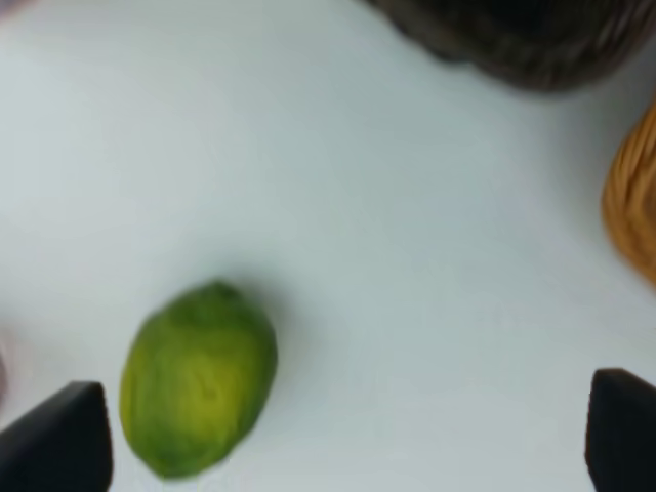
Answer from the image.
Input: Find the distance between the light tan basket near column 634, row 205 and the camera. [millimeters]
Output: approximately 234 millimeters
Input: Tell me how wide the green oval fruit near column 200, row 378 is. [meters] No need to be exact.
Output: approximately 0.07 meters
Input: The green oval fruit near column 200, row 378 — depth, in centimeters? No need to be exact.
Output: approximately 23 centimeters
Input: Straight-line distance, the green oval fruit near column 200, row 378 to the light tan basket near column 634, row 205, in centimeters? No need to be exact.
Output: approximately 17 centimeters
